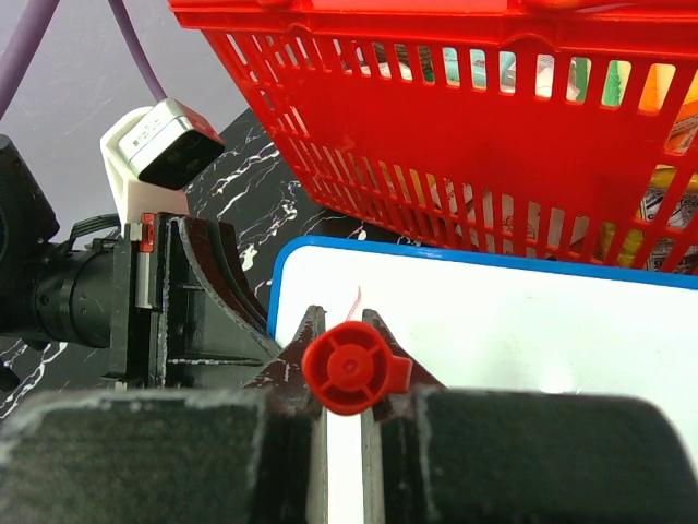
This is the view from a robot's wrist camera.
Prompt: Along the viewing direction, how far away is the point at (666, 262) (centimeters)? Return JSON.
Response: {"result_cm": 24.1}

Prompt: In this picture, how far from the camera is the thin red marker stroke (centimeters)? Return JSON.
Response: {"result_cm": 21.8}

